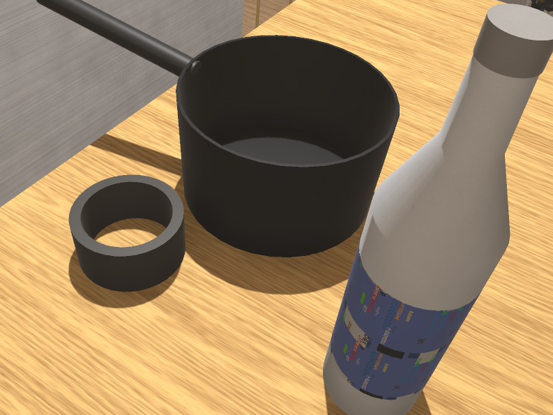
far object the pot at (272, 123) vs the point at (297, 170) = pot at (272, 123)
far object the point at (185, 176) vs the bottle at (436, 228) = point at (185, 176)
far object the point at (485, 183) vs the point at (406, 83) = point at (406, 83)
far object the point at (308, 29) vs the point at (359, 297) = point at (308, 29)
the point at (544, 284) distance from lens (cm) = 52.3
the pot at (272, 123)–the point at (185, 176) distance (cm) = 16.0
real distance the point at (544, 284) to the bottle at (436, 228) (cm) = 30.6
